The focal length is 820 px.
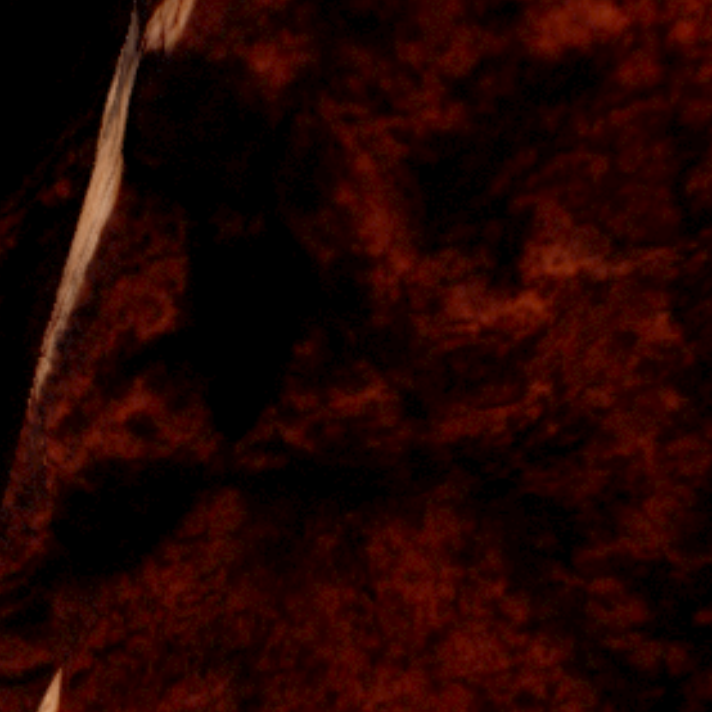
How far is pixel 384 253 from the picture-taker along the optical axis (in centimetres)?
268

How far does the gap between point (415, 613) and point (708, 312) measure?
1548mm

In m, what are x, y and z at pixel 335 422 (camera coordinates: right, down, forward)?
(-0.10, 0.25, 3.02)

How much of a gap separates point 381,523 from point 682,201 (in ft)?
4.98

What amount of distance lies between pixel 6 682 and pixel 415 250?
3.00 m

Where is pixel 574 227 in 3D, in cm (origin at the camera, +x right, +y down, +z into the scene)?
(67, -40, 284)

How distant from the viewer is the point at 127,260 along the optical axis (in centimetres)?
278

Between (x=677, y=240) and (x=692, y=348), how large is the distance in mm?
548

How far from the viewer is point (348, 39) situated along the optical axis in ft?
7.91

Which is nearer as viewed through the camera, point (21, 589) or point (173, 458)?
point (173, 458)

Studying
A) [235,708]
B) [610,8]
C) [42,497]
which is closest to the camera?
[610,8]

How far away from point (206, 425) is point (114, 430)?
0.34 meters

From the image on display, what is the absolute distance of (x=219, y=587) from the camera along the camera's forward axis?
2992 millimetres

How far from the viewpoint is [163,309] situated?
284 centimetres

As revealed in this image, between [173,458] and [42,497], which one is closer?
[173,458]

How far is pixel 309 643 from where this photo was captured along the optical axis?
3082 millimetres

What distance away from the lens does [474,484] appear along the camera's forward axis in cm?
332

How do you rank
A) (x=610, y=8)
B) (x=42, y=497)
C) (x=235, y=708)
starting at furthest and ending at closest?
(x=42, y=497) > (x=235, y=708) > (x=610, y=8)

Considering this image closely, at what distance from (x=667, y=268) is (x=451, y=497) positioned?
1122 mm

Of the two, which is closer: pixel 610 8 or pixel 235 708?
pixel 610 8

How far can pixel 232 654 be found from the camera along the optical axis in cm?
296

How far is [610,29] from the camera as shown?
254 centimetres

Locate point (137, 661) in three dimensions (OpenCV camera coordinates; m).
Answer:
(-0.85, 1.19, 3.01)
